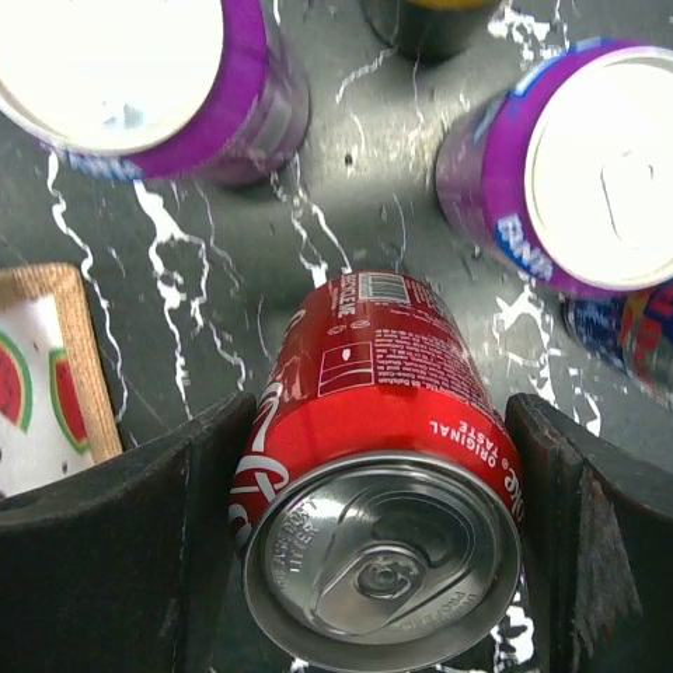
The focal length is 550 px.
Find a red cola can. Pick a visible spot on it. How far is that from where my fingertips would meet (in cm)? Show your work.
Where the fingertips would meet: pixel (386, 404), depth ≈ 14.9 cm
Red cola can: pixel (373, 463), depth ≈ 9.6 cm
Forward = object depth - fingertip depth = 9.6 - 14.9 = -5.3 cm
Right of the fingertips ≈ 0.1 cm
Down from the fingertips ≈ 0.4 cm
Distance = √(forward² + right² + down²) = √((-5.3)² + 0.1² + 0.4²) = 5.3 cm
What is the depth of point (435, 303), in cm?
18.4
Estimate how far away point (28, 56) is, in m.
0.112
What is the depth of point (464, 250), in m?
0.245
